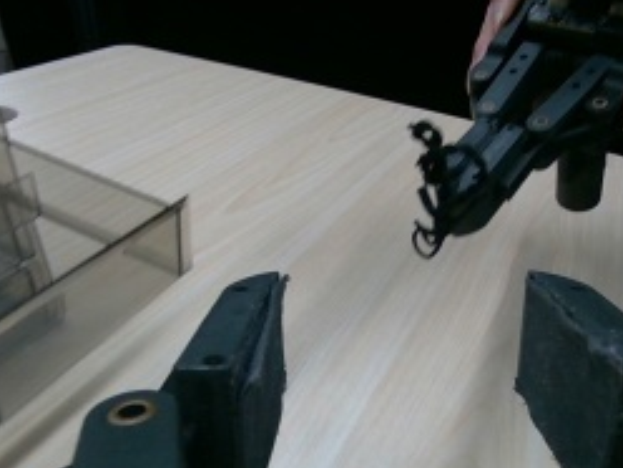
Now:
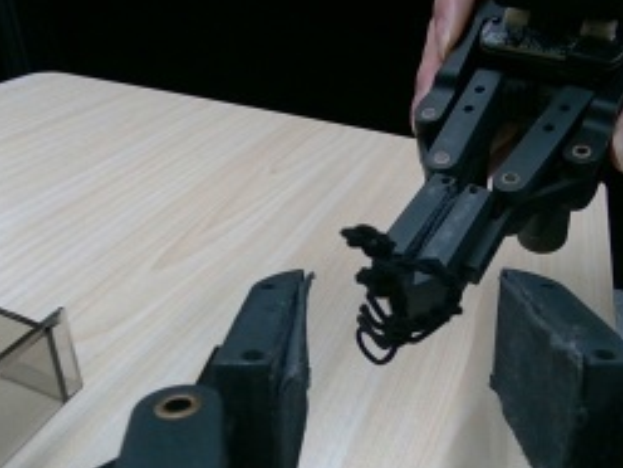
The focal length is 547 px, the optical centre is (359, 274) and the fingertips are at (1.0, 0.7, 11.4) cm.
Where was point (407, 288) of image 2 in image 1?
[452, 194]
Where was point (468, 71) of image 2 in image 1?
[515, 43]
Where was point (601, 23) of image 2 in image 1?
out of view
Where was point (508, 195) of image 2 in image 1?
[538, 134]
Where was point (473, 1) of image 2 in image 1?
out of view
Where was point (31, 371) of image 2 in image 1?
[151, 250]
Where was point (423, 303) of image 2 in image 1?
[463, 207]
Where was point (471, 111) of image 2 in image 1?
[514, 73]
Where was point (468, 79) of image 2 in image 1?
[515, 49]
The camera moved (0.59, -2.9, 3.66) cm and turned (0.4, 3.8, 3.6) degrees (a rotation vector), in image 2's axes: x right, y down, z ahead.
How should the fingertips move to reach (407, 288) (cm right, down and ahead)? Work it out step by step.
Match in image 1: (452, 194)
Lens distortion: small
Corrected for the turn = (452, 194) rotated by (-0.4, -3.8, -3.6) degrees = (410, 194)
Parallax in y = 194 - 288 = -94 px
Pixels from centre = 194 - 274 = -80 px
Depth = (focal length × move down - pixels from centre × move ahead) / parallax = (547 × (-2.9) - (-80) × 3.66) / (-94) = (-1586.3 - (-292.8)) / (-94) = -1293.5 / (-94) = 13.8 cm
Right of the camera = (x - centre x) × depth / focal length = (407 - 359) × 13.8 / 547 = 1.2 cm
Down from the camera = (y - centre y) × depth / focal length = (288 - 274) × 13.8 / 547 = 0.4 cm
From the fingertips = (right, down, depth) - fingertips = (1.2, 0.4, 13.8) - (1.0, 0.7, 11.4) = (0.2, -0.3, 2.4) cm
Would the fingertips close on that exact spot? no
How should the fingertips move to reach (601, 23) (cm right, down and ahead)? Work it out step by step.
Match in image 1: out of view, so can't triangulate
Depth by eye ≈ 17.4 cm
Right of the camera = (x - centre x) × depth / focal length = (601 - 359) × 17.4 / 547 = 7.7 cm
Down from the camera = (y - centre y) × depth / focal length = (23 - 274) × 17.4 / 547 = -8.0 cm
From the fingertips = (right, down, depth) - fingertips = (7.7, -8.0, 17.4) - (1.0, 0.7, 11.4) = (6.7, -8.7, 6.0) cm
Would the fingertips close on that exact spot? no
